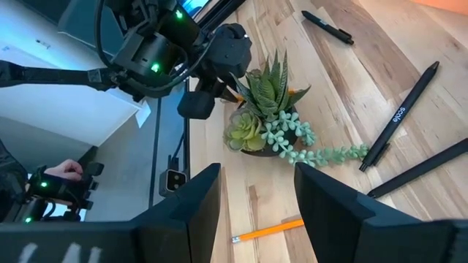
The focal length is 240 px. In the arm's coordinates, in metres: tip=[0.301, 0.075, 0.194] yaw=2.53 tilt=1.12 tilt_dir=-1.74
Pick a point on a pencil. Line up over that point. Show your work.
Pencil: pixel (295, 225)
Going straight down, the gripper lands at: (384, 234)
Gap right in the image ≈ -0.095 m
Gap up in the image ≈ 0.022 m
Image right, in the arm's axes = (cos(yaw), sin(yaw)) = (cos(2.53), sin(2.53)) = (-0.819, 0.574)
Image up, in the arm's axes = (-sin(yaw), cos(yaw)) = (-0.574, -0.819)
Move = gap right × image right + gap up × image up = -0.095 × (-0.819, 0.574) + 0.022 × (-0.574, -0.819) = (0.065, -0.073) m
Goal = tip + move = (0.301, 0.075) + (0.065, -0.073) = (0.366, 0.002) m
Length of the move = √(0.065² + (-0.073)²) = 0.098 m
Lined up already (within 0.02 m)? 0.098 ≥ 0.02, so no
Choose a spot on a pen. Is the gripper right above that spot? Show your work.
Pen: pixel (377, 150)
Going straight down, the gripper lands at: (384, 234)
Gap right in the image ≈ 0.022 m (measured parallel to the ground, though from here the point appears left of the landing spot)
Gap up in the image ≈ 0.084 m
Image right, in the arm's axes = (cos(yaw), sin(yaw)) = (cos(2.53), sin(2.53)) = (-0.819, 0.574)
Image up, in the arm's axes = (-sin(yaw), cos(yaw)) = (-0.574, -0.819)
Move = gap right × image right + gap up × image up = 0.022 × (-0.819, 0.574) + 0.084 × (-0.574, -0.819) = (-0.066, -0.056) m
Goal = tip + move = (0.301, 0.075) + (-0.066, -0.056) = (0.235, 0.019) m
Length of the move = √((-0.066)² + (-0.056)²) = 0.087 m
Lined up (within 0.02 m)? 0.087 ≥ 0.02, so no
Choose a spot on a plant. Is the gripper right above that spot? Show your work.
Plant: pixel (243, 137)
Going straight down, the gripper lands at: (384, 234)
Gap right in the image ≈ -0.111 m
Gap up in the image ≈ 0.121 m
Image right, in the arm's axes = (cos(yaw), sin(yaw)) = (cos(2.53), sin(2.53)) = (-0.819, 0.574)
Image up, in the arm's axes = (-sin(yaw), cos(yaw)) = (-0.574, -0.819)
Move = gap right × image right + gap up × image up = -0.111 × (-0.819, 0.574) + 0.121 × (-0.574, -0.819) = (0.021, -0.163) m
Goal = tip + move = (0.301, 0.075) + (0.021, -0.163) = (0.322, -0.088) m
Length of the move = √(0.021² + (-0.163)²) = 0.164 m
Lined up (within 0.02 m)? 0.164 ≥ 0.02, so no
